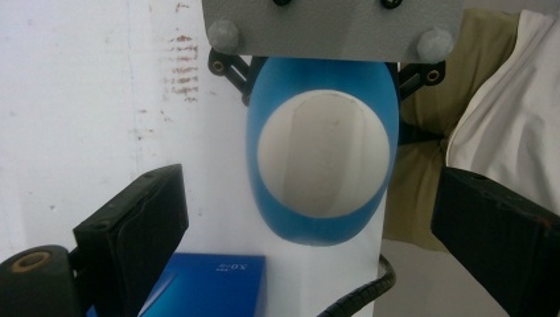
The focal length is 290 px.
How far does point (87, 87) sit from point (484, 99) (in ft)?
1.666

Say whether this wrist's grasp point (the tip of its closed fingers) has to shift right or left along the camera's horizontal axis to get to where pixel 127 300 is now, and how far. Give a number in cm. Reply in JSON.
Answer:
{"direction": "left", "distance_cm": 4.5}

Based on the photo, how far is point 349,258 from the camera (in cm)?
35.0

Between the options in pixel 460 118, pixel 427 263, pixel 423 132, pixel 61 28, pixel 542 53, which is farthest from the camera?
pixel 427 263

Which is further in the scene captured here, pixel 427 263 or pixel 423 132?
pixel 427 263

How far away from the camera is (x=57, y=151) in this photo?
0.343 metres

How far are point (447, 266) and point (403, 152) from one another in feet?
2.476

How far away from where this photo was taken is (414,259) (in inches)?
39.21

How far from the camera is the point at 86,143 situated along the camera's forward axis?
34.0cm

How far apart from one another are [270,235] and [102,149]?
0.740 ft

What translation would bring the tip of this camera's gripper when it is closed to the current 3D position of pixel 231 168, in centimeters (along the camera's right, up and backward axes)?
(-6.6, -0.4, -22.3)

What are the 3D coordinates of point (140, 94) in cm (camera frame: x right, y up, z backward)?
(-16.0, 7.4, -32.7)

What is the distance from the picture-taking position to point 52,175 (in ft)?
1.145

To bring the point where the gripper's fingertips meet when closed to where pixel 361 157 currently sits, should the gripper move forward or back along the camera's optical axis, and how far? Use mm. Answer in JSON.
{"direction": "back", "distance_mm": 19}

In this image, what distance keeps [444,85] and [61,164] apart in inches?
20.34

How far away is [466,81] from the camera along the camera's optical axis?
399 millimetres

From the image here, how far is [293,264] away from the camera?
35.4 cm

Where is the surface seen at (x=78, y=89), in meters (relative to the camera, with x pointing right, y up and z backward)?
(-0.234, 0.081, -0.329)

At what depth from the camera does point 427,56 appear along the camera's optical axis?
0.084 meters

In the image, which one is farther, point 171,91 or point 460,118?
point 460,118

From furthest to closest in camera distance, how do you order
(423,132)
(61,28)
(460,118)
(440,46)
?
(423,132) > (460,118) > (61,28) > (440,46)

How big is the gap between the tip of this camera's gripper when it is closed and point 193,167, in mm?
251

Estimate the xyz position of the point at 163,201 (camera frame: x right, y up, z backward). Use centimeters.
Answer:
(-3.4, -1.2, -8.3)

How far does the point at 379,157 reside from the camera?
9.7 centimetres

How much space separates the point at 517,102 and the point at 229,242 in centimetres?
39.4

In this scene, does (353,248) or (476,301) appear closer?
(353,248)

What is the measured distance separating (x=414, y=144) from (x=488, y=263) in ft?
1.475
